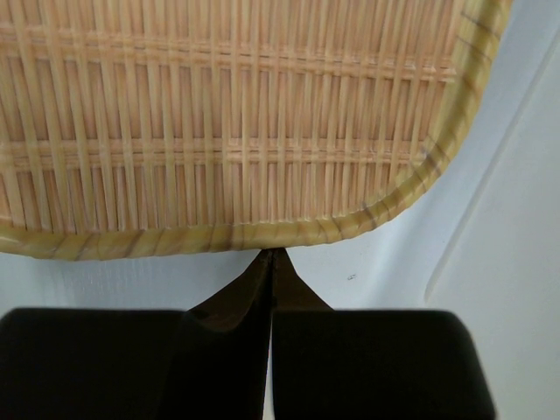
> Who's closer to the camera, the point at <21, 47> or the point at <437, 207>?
The point at <21, 47>.
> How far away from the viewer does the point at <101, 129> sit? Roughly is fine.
11cm.
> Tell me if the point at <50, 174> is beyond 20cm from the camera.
No.
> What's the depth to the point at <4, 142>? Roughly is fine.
11cm.
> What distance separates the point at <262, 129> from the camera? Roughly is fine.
13cm.
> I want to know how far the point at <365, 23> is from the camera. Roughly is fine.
12cm.
